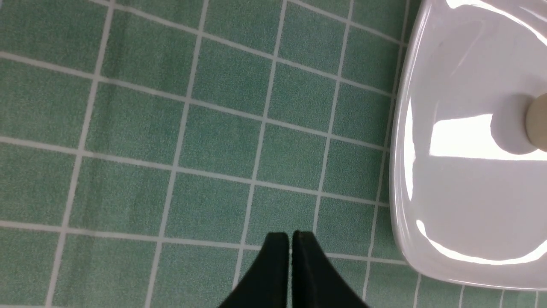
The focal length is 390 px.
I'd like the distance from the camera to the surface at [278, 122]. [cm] Roughly 24.6 cm.
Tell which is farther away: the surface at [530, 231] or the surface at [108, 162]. The surface at [530, 231].
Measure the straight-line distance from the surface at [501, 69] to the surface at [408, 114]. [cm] Roughly 10.8 cm.
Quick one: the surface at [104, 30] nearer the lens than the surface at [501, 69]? Yes.
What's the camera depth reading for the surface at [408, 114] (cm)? Roughly 28.0 cm.
